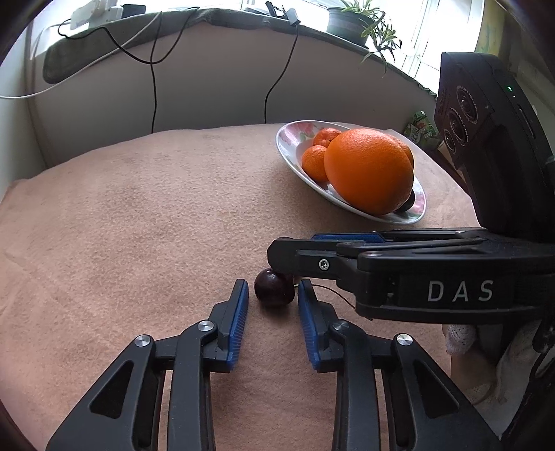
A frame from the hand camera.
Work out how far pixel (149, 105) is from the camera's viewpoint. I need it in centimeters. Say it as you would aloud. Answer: Twenty-eight centimetres
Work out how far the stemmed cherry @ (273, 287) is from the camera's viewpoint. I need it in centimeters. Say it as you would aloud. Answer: Twelve centimetres
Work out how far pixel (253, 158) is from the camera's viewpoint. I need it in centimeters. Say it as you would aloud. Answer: Twenty-two centimetres
